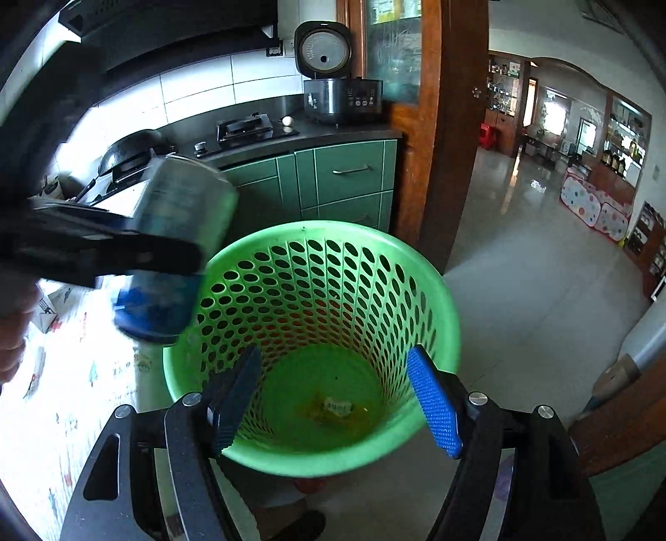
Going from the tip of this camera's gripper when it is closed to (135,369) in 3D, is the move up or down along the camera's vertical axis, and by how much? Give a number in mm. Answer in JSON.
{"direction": "down", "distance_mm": 34}

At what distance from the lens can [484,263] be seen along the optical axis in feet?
4.624

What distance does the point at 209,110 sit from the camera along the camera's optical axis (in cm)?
87.5

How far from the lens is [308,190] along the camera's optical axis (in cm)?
81.7

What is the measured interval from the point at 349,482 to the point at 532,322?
119.1cm

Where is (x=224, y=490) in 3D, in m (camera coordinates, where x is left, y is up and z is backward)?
(0.112, -0.215, -0.184)

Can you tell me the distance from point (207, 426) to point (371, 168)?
0.934 m

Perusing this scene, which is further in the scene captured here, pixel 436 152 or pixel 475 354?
pixel 475 354

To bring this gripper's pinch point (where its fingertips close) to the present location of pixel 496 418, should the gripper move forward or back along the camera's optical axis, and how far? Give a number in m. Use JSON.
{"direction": "back", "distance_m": 0.069}

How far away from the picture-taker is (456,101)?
64.0 centimetres

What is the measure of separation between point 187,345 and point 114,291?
0.127 metres

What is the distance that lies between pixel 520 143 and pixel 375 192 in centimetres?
493.4

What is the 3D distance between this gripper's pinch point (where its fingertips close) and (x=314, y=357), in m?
0.286

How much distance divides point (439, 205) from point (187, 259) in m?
1.026

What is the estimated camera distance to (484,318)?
3.639 feet

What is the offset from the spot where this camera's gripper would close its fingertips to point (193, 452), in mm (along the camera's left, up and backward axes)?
(37, -8, 80)

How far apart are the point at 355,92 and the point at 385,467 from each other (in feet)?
4.271

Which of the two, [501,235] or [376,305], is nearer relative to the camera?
[376,305]

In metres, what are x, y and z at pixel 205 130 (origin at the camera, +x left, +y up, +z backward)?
(0.575, 0.695, -0.907)

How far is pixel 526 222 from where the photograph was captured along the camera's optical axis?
1800 millimetres

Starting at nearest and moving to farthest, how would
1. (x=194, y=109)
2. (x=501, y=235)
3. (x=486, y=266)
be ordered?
(x=194, y=109), (x=486, y=266), (x=501, y=235)

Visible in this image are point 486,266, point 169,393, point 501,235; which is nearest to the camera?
point 169,393

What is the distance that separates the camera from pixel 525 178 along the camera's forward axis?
268.5 cm

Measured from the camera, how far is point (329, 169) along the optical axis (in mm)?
794

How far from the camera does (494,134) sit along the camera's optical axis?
11.163 feet

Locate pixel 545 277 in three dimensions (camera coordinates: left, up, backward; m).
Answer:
(-1.467, 0.041, -1.305)

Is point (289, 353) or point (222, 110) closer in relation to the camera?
point (289, 353)
